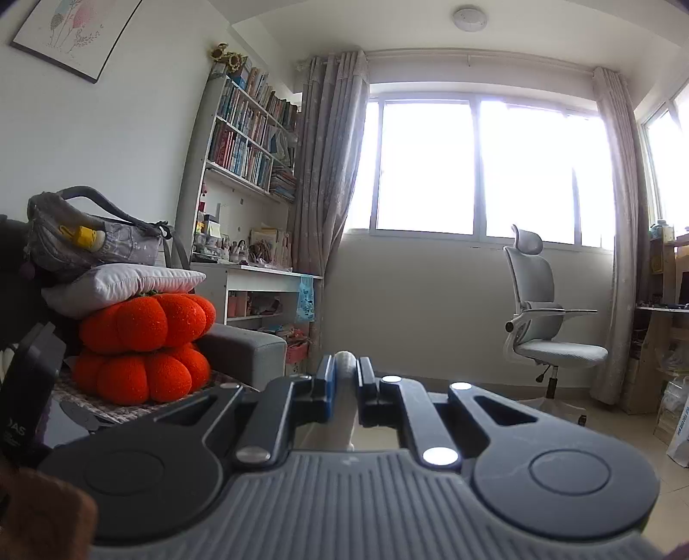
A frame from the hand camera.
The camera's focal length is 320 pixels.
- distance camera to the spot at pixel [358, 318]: 224 centimetres.
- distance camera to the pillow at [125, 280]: 61 centimetres.
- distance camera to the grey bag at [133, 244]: 70 centimetres.
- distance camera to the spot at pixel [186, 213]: 140 centimetres.
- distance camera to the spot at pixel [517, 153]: 197 centimetres.
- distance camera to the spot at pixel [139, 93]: 99 centimetres.
